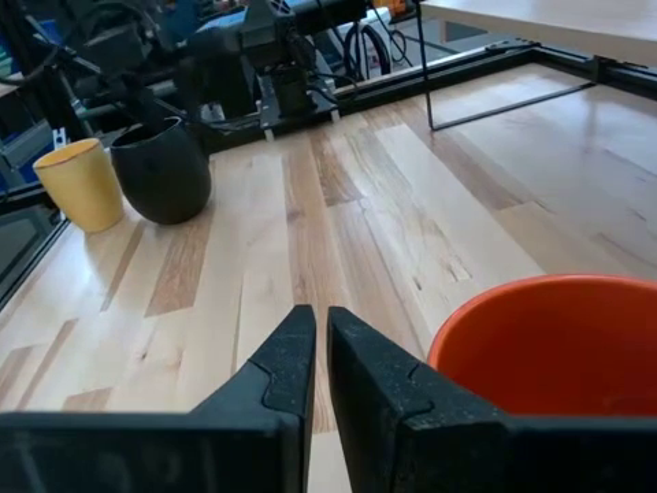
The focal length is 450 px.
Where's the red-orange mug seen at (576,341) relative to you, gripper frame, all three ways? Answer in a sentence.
Move the gripper 8.1 cm right, 1.9 cm down and 2.2 cm forward.
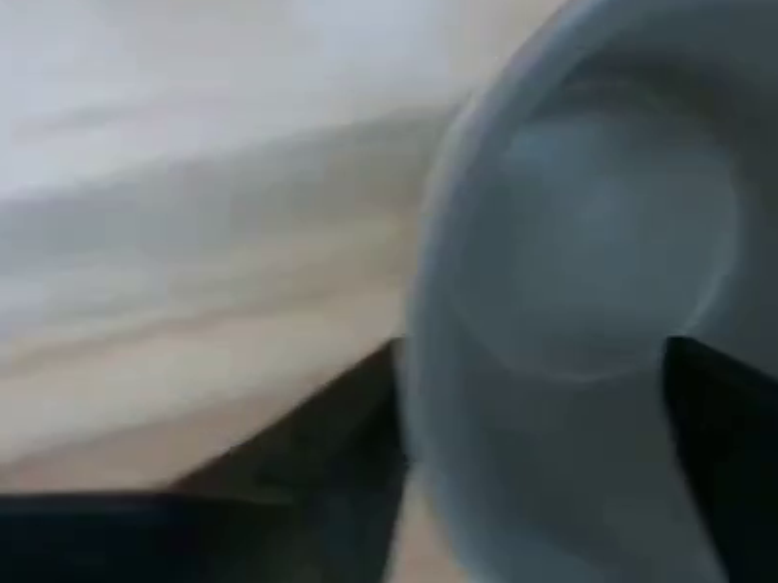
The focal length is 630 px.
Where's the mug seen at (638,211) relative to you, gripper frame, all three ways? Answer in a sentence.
Move the gripper 2.2 cm right, 1.8 cm up and 3.4 cm forward.
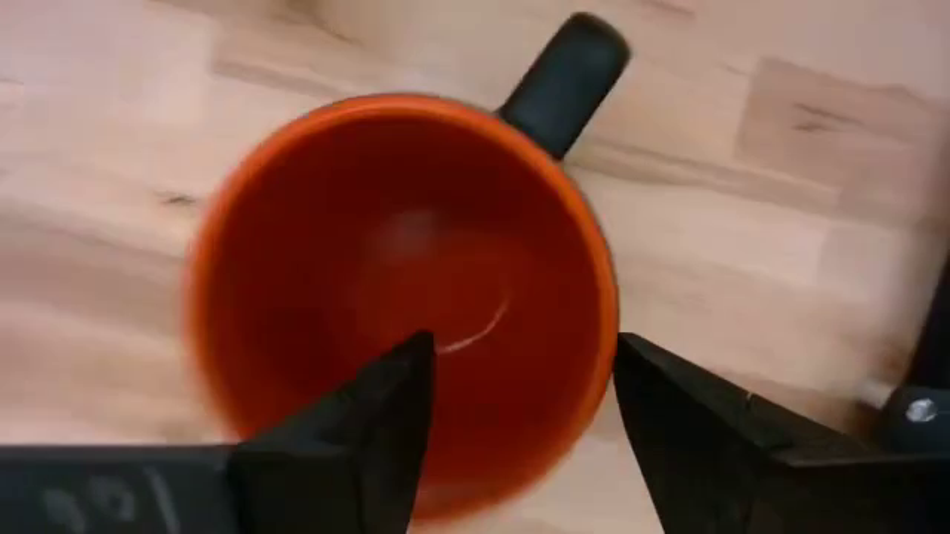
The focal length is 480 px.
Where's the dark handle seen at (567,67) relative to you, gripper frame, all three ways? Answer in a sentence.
Move the gripper 1.4 cm right, 6.2 cm up and 5.5 cm forward.
